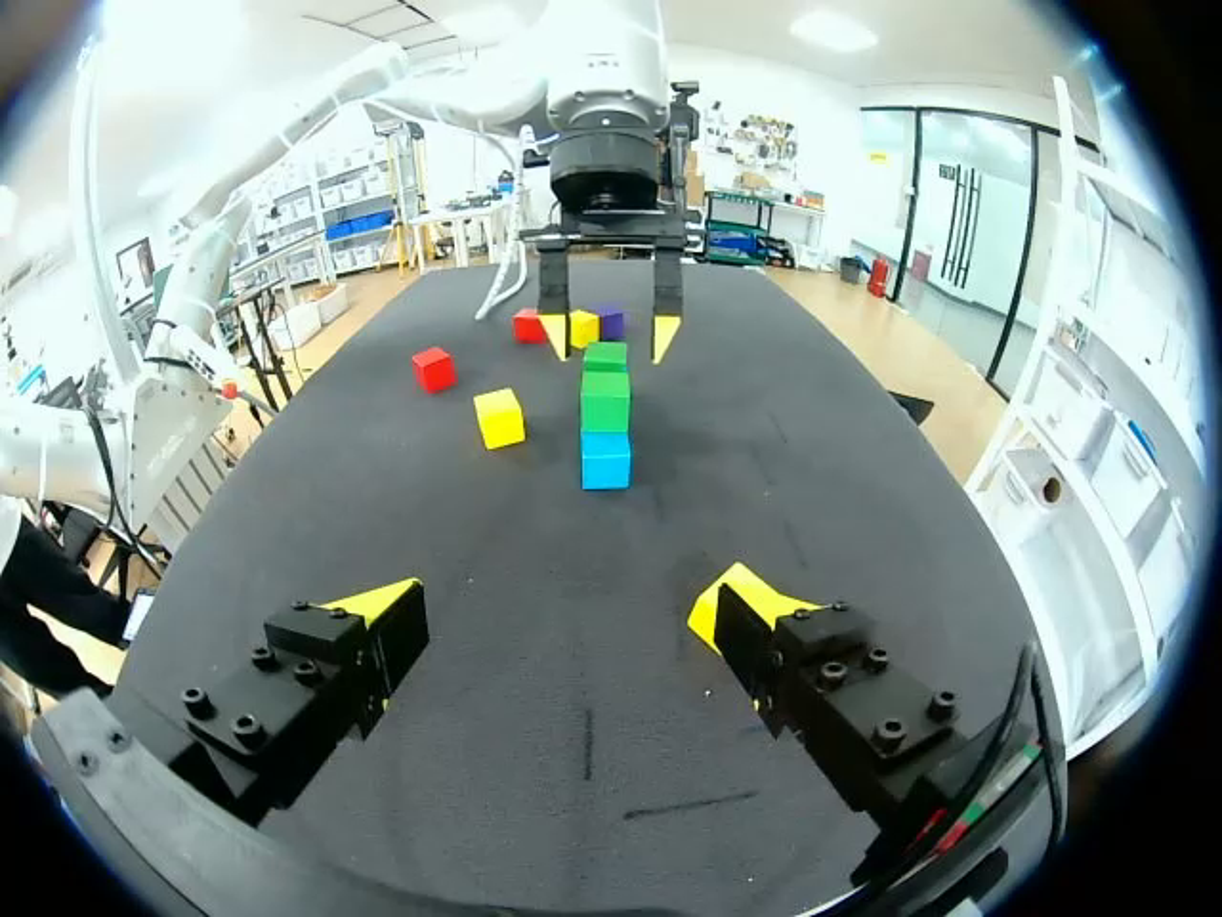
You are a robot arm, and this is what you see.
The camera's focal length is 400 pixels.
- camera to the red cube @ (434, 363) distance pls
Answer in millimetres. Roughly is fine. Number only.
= 349
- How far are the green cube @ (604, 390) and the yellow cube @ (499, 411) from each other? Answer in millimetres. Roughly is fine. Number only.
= 82
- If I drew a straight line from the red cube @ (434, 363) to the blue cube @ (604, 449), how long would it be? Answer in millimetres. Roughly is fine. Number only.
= 196
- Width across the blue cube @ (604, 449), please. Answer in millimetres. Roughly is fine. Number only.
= 30
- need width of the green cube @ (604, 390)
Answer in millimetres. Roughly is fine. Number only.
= 29
